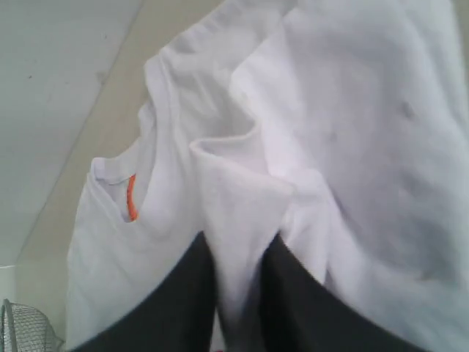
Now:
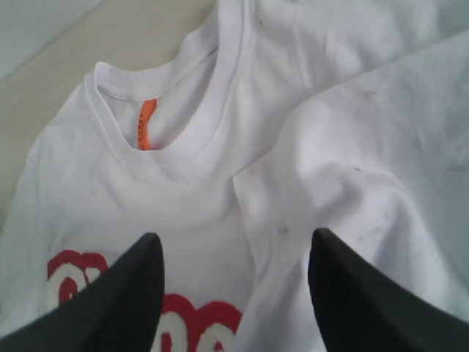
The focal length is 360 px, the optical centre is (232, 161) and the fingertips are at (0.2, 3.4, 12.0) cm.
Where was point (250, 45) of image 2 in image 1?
[175, 99]
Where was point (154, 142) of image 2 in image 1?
[139, 210]
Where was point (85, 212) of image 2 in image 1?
[108, 296]
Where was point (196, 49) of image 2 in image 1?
[147, 119]
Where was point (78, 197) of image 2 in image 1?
[102, 285]
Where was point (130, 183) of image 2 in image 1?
[131, 256]
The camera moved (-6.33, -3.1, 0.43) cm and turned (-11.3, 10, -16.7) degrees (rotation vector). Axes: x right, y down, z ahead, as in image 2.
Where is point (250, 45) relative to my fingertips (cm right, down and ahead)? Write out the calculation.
Match in image 1: (175, 99)
Lens distortion: small
With the camera's turn undone = (175, 99) rotated by (11.3, -10, 16.7) degrees = (137, -6)
Shift in x = 137 - 250 = -113 px
Pixels from centre = 137 - 232 = -95 px
Depth = (focal length · move right - pixels from centre · move ahead) / shift = (360 · (-6.33) - (-95) · 0.43) / (-113) = (-2278.8 - (-40.85)) / (-113) = -2237.95 / (-113) = 19.8 cm
Right of the camera = (x - centre x) · depth / focal length = (250 - 232) · 19.8 / 360 = 1.0 cm
Down from the camera = (y - centre y) · depth / focal length = (45 - 161) · 19.8 / 360 = -6.4 cm
Offset = (right, down, depth) - fingertips = (1.0, -6.4, 19.8) - (0.2, 3.4, 12.0) = (0.8, -9.8, 7.8) cm
If I closed now, would that point be between the fingertips? no
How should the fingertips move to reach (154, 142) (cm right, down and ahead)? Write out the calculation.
Match in image 1: (139, 210)
Lens distortion: small
With the camera's turn undone = (139, 210) rotated by (11.3, -10, 16.7) degrees = (68, 100)
Shift in x = 68 - 154 = -86 px
Pixels from centre = 68 - 232 = -164 px
Depth = (focal length · move right - pixels from centre · move ahead) / shift = (360 · (-6.33) - (-164) · 0.43) / (-86) = (-2278.8 - (-70.52)) / (-86) = -2208.28 / (-86) = 25.7 cm
Right of the camera = (x - centre x) · depth / focal length = (154 - 232) · 25.7 / 360 = -5.6 cm
Down from the camera = (y - centre y) · depth / focal length = (142 - 161) · 25.7 / 360 = -1.4 cm
Offset = (right, down, depth) - fingertips = (-5.6, -1.4, 25.7) - (0.2, 3.4, 12.0) = (-5.8, -4.8, 13.7) cm
If I closed now, would that point be between the fingertips? no
